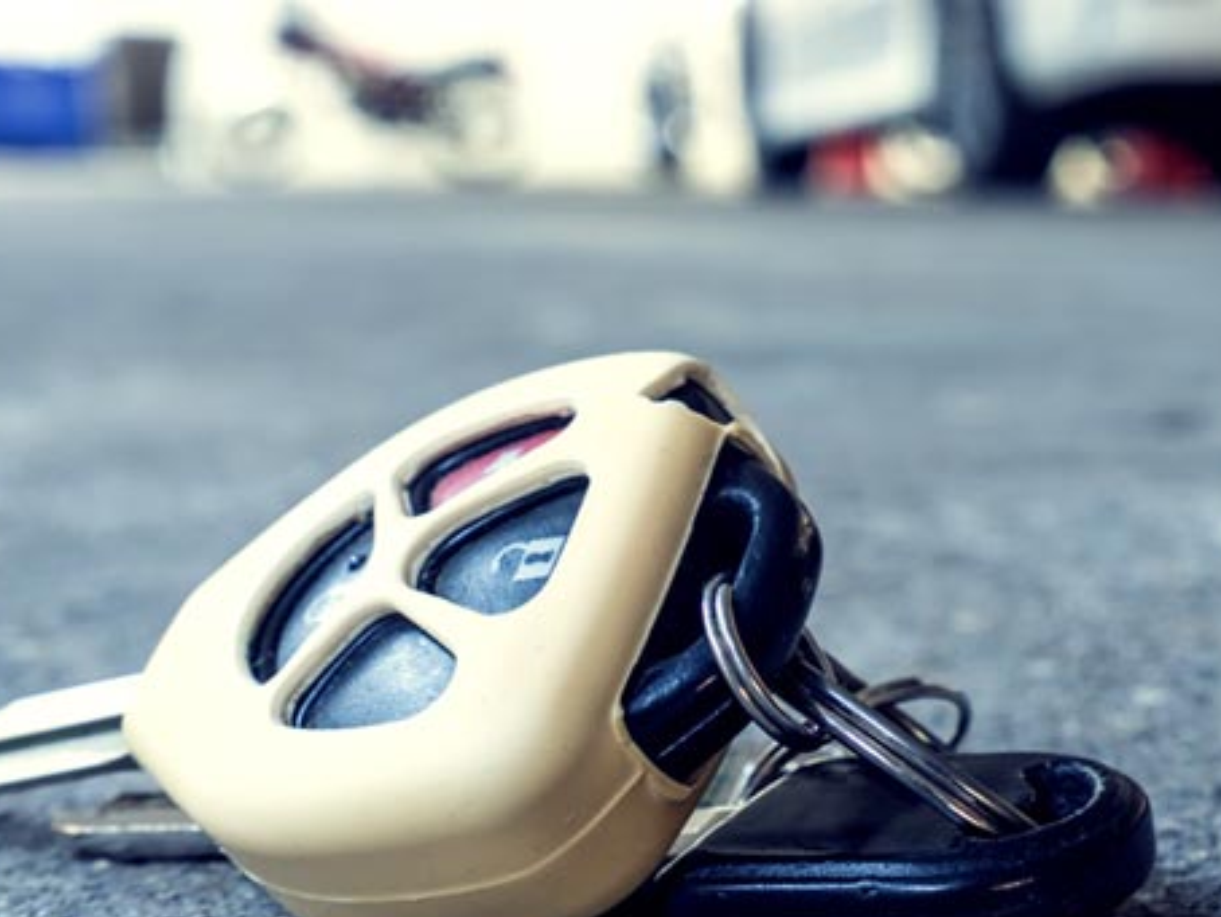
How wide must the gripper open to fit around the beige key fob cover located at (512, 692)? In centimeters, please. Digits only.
4.5
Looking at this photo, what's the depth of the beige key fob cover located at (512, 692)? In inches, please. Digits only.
10.2
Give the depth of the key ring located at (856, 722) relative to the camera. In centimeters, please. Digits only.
26.5
